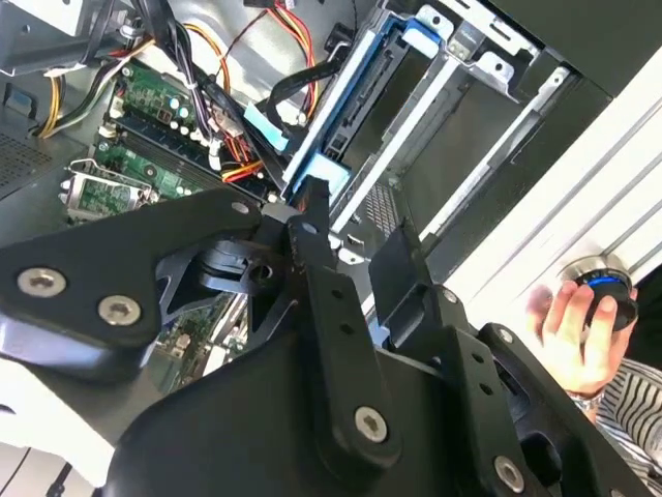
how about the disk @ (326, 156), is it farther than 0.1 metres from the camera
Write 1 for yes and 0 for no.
1
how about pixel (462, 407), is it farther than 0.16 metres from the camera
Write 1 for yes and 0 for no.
0
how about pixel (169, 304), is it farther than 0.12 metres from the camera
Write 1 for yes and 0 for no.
0
